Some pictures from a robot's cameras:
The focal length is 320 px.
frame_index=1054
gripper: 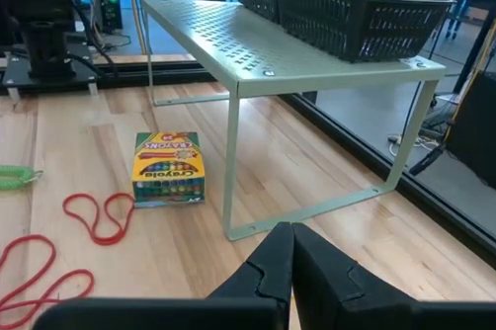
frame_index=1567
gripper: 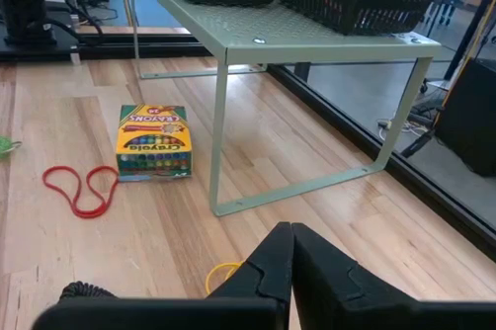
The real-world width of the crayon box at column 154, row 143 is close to 3 inches.
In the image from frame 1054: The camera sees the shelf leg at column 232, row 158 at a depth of 10 inches.
